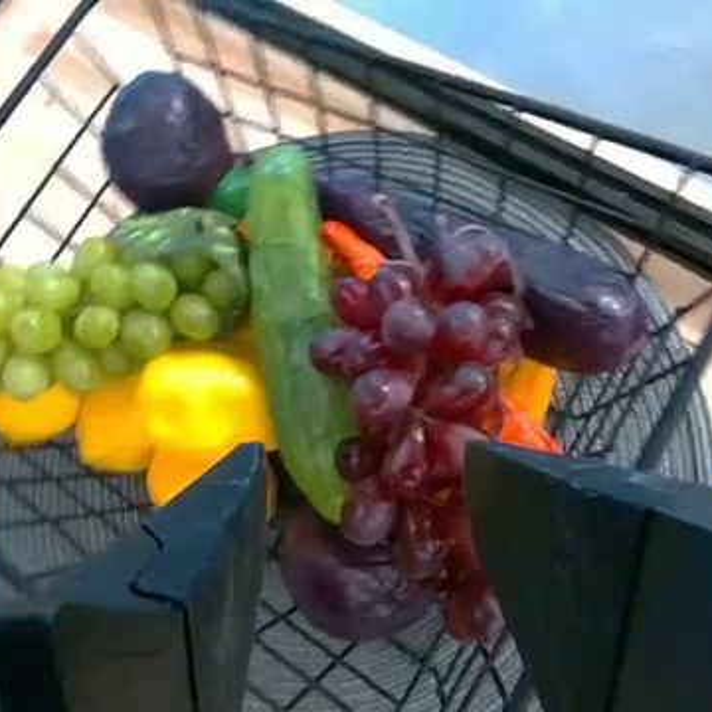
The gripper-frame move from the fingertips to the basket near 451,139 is 6.7cm to the right, 4.4cm up and 27.7cm forward.
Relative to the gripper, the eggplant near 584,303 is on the right.
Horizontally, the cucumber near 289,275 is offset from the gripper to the left.
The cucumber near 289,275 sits 25.0cm from the camera.
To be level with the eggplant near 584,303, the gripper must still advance 12.2cm.
